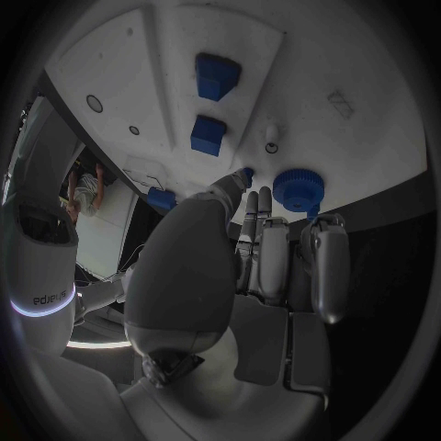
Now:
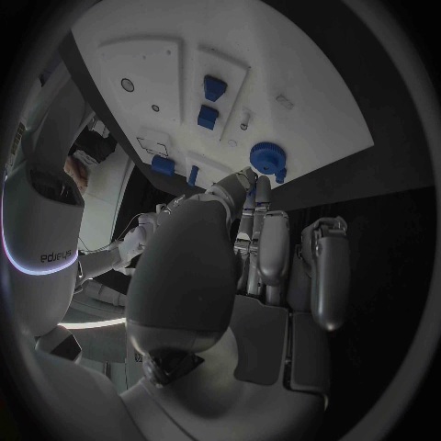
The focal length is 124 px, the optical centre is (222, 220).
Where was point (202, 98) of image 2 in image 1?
[196, 102]
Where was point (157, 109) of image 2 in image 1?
[137, 132]
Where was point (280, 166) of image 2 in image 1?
[315, 201]
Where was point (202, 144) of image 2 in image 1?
[205, 174]
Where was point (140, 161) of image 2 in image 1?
[138, 191]
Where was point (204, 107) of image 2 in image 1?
[201, 119]
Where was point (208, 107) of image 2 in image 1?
[207, 117]
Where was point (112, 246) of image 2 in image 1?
[115, 278]
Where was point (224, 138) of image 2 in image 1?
[236, 165]
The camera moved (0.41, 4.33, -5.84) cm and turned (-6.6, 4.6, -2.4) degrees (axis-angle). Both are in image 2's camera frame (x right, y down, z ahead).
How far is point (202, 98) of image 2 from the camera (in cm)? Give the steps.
Match in image 1: (196, 102)
Lens distortion: too large to triangulate
Estimated depth ≈ 11.5 cm
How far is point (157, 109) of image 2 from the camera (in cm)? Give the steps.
Match in image 1: (137, 132)
Lens distortion: too large to triangulate
Estimated depth ≈ 13.7 cm
